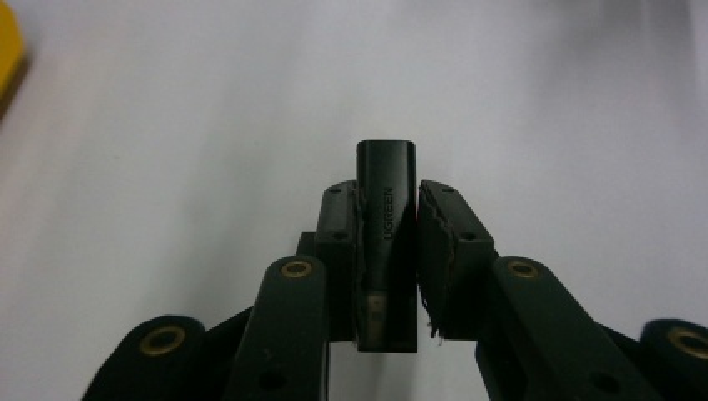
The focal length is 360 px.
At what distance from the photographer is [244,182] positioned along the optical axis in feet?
0.49

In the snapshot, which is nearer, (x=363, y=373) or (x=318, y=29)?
(x=363, y=373)

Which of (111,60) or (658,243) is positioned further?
(111,60)

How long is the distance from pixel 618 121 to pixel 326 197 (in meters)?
0.14

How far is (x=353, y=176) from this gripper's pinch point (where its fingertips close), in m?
0.04

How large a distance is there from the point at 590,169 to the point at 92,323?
0.664 ft

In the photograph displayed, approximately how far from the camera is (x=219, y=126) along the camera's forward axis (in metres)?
0.16

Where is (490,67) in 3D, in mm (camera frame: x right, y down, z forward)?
(62, -61, 166)

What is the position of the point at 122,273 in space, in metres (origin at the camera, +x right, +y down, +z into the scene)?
(-0.090, 0.028, 0.140)

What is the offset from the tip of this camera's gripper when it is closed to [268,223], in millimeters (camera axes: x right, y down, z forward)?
(-44, 1, 31)

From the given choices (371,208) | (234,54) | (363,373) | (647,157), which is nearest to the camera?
(371,208)

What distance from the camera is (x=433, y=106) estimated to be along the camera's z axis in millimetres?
160

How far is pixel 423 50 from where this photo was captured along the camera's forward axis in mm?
170

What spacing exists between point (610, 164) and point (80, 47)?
250 mm

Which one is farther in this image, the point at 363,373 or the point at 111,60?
the point at 111,60

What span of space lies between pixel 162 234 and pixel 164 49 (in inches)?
3.76

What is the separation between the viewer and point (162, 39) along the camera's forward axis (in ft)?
0.59

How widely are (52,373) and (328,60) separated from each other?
0.16 metres

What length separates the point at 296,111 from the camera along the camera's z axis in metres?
0.16

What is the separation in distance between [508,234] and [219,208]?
11.5 centimetres

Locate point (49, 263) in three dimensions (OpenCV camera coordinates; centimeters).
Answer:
(-12.1, 2.5, 14.2)

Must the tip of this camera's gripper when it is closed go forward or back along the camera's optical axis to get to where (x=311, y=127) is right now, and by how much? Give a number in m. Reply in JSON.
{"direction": "forward", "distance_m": 0.045}

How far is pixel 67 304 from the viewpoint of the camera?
136mm

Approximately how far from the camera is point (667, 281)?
0.13m

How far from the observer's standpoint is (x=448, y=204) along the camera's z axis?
0.289 ft

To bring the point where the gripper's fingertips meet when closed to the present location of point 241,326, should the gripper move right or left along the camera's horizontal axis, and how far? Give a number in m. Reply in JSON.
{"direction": "left", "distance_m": 0.031}

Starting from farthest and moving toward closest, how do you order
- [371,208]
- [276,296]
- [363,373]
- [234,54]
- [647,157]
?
[234,54]
[647,157]
[363,373]
[371,208]
[276,296]
